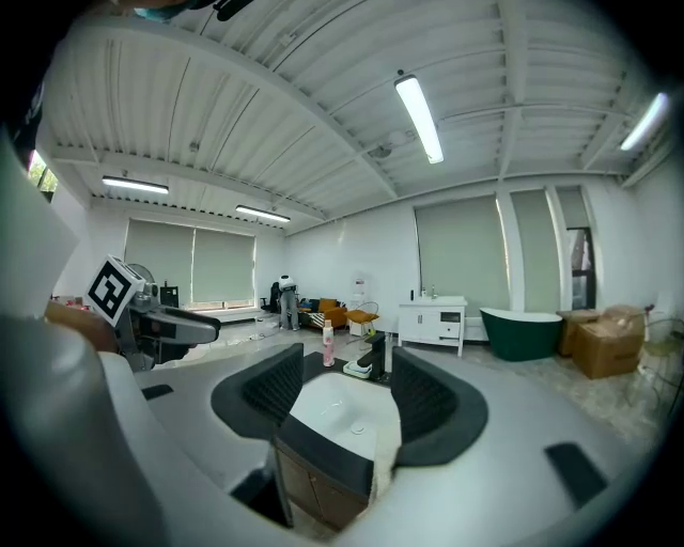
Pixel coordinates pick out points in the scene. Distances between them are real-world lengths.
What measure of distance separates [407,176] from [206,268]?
16.413 feet

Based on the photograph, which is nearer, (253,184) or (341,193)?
(253,184)

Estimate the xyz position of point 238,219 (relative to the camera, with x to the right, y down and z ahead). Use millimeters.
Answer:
(-2939, -1427, 3913)

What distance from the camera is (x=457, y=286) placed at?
2.39 meters

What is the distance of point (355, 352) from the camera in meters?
2.35

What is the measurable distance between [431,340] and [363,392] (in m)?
2.03

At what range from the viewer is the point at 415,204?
2.81m

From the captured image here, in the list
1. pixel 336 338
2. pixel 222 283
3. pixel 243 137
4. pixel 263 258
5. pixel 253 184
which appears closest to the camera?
pixel 243 137

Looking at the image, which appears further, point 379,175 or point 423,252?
point 423,252

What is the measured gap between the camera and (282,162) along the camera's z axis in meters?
1.98

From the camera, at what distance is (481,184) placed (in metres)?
2.07

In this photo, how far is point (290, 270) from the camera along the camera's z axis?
493.5cm

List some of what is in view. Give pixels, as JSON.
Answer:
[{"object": "bag", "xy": [386, 450]}]

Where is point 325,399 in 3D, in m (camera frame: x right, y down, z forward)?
(-0.074, 0.497, 0.526)

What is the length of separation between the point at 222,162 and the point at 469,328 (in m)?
4.49

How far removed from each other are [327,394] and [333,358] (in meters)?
0.21

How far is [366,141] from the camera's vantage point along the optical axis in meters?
1.68

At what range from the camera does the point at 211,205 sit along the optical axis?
9.586ft
